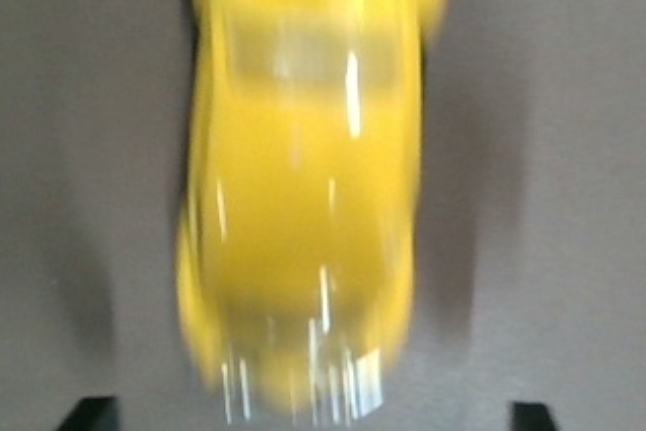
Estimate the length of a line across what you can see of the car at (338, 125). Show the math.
True size: about 3.8 cm
Endpoints: (192, 119), (421, 129)
Size in pixels = sqrt((421 - 192)^2 + (129 - 119)^2) = 229 px
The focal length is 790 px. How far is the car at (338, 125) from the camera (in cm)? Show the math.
Depth = focal length * true size / size in pixels = 790 * 3.8 / 229 = 13.1 cm
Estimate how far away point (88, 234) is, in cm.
15.7
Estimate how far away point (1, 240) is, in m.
0.156
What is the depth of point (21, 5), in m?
0.149
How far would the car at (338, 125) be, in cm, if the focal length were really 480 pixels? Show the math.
Depth = focal length * true size / size in pixels = 480 * 3.8 / 229 = 8.0 cm
